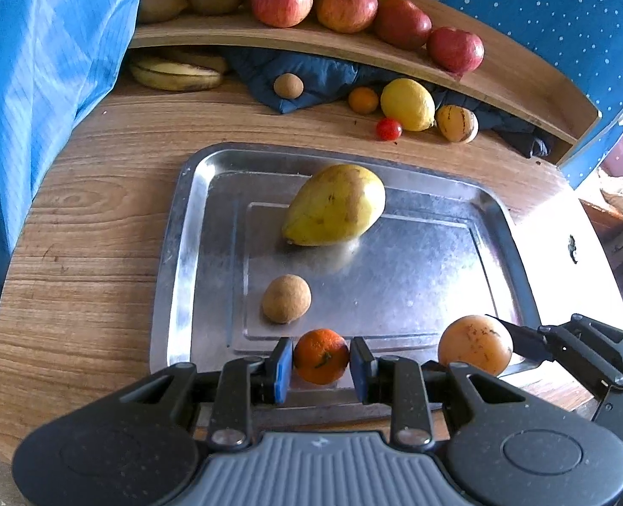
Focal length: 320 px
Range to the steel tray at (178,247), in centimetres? 18.4
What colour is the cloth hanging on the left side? The cloth on the left is blue.
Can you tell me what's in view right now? Your black gripper is around a small orange fruit at the edge of a metal tray, with more fruit on the tray, the wooden surface and a curved shelf behind it.
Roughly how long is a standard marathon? About 42 kilometres.
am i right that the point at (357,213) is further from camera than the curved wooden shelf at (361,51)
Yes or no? No.
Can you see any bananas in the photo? Yes, there are bananas at the back on the left.
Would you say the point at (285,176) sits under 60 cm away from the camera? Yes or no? Yes.
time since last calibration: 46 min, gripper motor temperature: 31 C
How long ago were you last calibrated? I was last calibrated 46 minutes ago.
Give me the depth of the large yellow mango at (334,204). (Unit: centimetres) 19.1
